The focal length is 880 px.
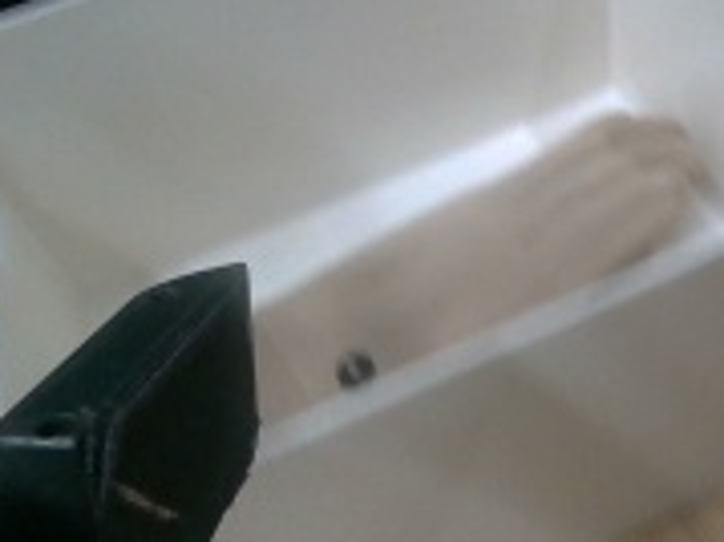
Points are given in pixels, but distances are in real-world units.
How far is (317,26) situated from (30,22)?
104mm

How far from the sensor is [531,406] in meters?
0.207

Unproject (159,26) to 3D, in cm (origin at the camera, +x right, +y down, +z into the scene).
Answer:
(-7.4, -9.1, 34.2)

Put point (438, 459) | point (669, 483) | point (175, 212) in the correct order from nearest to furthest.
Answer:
point (438, 459)
point (669, 483)
point (175, 212)

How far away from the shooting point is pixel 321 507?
20.5 cm

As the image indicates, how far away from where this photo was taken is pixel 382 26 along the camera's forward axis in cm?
37.0

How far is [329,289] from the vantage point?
1.168ft

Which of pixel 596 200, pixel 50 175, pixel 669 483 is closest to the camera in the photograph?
pixel 669 483

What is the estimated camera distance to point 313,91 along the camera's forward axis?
14.99 inches

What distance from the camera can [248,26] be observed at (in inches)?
13.89

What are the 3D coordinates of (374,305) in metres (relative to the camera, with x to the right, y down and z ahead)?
(0.006, 0.013, 0.345)

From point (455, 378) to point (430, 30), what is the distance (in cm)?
23.0

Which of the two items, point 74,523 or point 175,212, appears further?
point 175,212

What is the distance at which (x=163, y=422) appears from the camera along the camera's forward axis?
7.5 cm

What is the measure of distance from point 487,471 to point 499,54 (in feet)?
0.770

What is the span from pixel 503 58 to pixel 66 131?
0.188 m

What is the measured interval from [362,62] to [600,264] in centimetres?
13.7

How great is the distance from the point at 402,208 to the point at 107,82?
13.7cm

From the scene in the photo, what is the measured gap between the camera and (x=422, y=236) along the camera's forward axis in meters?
0.357

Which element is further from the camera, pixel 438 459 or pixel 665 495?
pixel 665 495

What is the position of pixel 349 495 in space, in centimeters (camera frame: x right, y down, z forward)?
(-0.2, 5.2, 20.6)

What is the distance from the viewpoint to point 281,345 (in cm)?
35.0

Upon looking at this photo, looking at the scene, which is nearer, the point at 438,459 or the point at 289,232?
the point at 438,459
